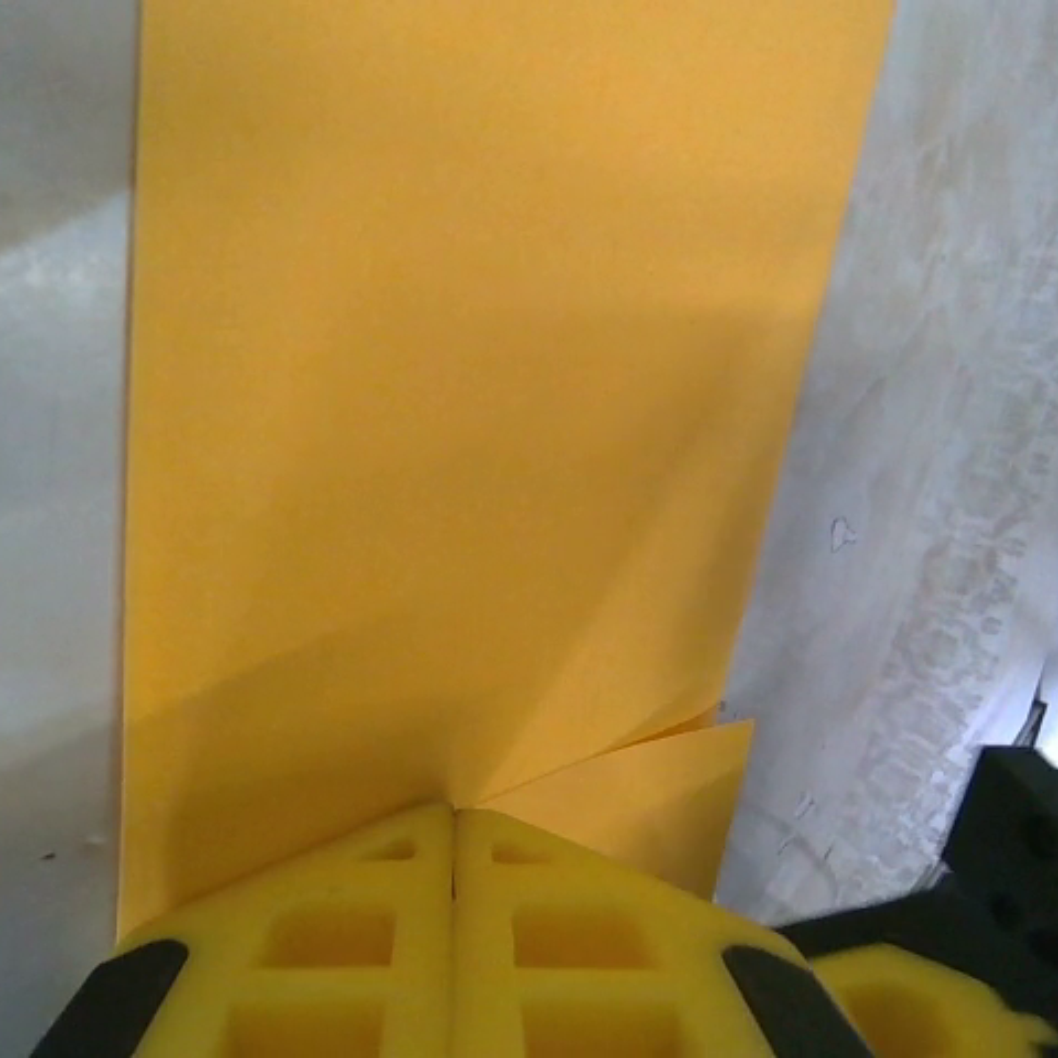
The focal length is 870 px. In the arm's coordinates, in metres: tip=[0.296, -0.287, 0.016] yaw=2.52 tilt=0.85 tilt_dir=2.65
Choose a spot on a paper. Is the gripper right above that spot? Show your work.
Paper: at (483, 263)
Where the gripper would land: (437, 842)
Gap right in the image: about 0.005 m
Gap up in the image: about 0.060 m
Image right, in the arm's axes = (cos(yaw), sin(yaw)) = (cos(2.52), sin(2.52)) = (-0.813, 0.582)
Image up, in the arm's axes = (-sin(yaw), cos(yaw)) = (-0.582, -0.813)
Move = gap right * image right + gap up * image up = 0.005 * (-0.813, 0.582) + 0.060 * (-0.582, -0.813) = (-0.039, -0.046) m
Goal = tip + move = (0.296, -0.287) + (-0.039, -0.046) = (0.257, -0.333) m
Length of the move = sqrt((-0.039)^2 + (-0.046)^2) = 0.060 m
Lined up (within 0.02 m)? 0.060 >= 0.02, so no
